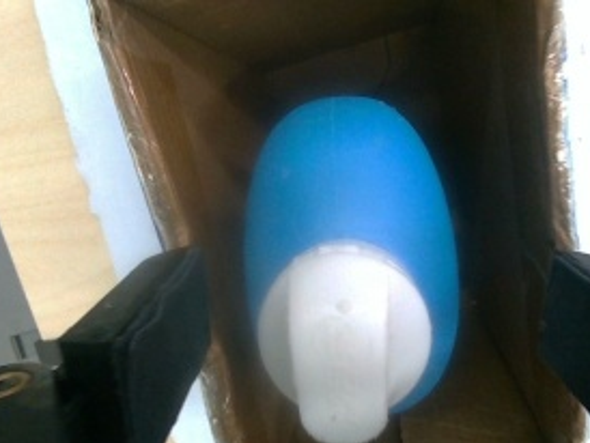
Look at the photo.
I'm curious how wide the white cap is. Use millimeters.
31mm

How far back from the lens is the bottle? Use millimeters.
88mm

